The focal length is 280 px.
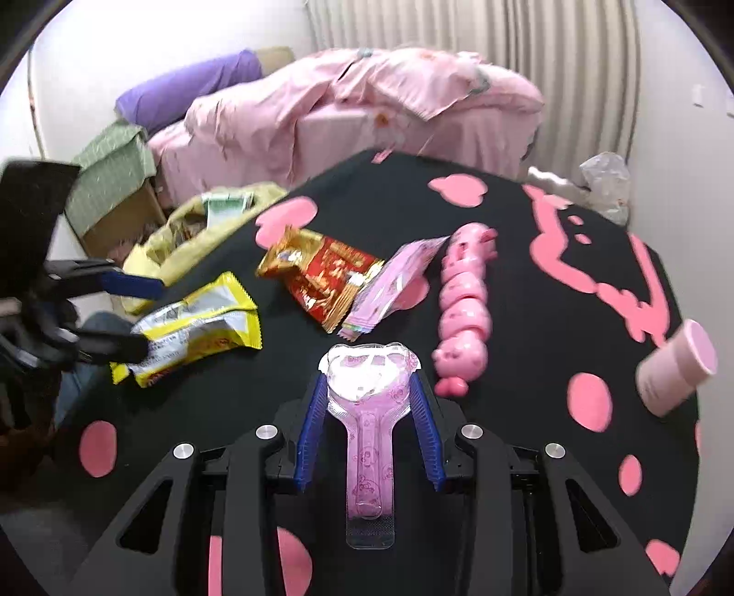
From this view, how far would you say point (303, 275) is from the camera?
19.2cm

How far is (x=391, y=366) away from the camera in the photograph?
0.125 meters

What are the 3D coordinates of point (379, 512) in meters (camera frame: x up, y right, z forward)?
(-0.077, 0.004, 0.086)

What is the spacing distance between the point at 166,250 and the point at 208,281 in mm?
218

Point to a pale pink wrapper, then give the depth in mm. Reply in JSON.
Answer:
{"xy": [395, 280], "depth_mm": 184}

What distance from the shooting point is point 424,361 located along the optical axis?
6.75 inches

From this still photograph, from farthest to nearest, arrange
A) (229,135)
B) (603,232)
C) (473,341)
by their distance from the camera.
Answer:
(229,135) > (603,232) > (473,341)

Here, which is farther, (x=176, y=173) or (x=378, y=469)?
(x=176, y=173)

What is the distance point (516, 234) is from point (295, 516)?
301 millimetres

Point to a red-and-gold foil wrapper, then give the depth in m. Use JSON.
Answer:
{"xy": [321, 275], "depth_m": 0.198}

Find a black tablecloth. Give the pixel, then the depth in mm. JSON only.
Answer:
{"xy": [519, 294], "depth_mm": 206}

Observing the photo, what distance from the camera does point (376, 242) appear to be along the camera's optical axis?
0.249 m

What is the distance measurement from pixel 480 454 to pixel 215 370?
0.168 meters

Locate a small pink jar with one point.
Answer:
(677, 367)

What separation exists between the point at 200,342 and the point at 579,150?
2.266m

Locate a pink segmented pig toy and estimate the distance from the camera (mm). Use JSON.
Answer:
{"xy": [464, 312], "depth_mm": 159}

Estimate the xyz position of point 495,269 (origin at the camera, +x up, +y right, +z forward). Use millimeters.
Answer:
(33, 110, 225)

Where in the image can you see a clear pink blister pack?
(369, 413)

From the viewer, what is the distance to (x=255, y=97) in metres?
0.488

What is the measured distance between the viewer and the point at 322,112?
496mm

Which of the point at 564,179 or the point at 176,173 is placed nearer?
the point at 176,173

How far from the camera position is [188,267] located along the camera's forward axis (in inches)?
10.11

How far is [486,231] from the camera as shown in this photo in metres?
0.203
